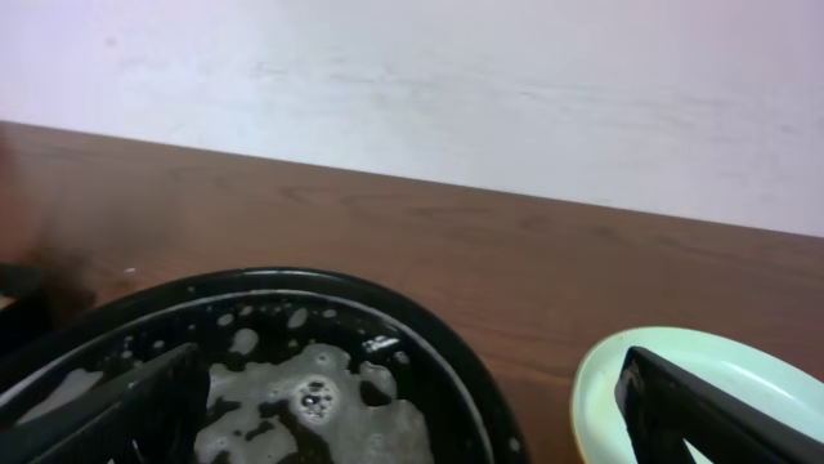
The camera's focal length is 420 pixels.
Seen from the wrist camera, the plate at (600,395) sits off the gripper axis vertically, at 14.8 centimeters down.
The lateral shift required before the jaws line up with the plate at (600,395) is 13.0 centimeters right.
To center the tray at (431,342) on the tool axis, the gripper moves 1.7 centimeters right and 13.8 centimeters down.
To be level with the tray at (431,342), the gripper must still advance 18.2 centimeters.
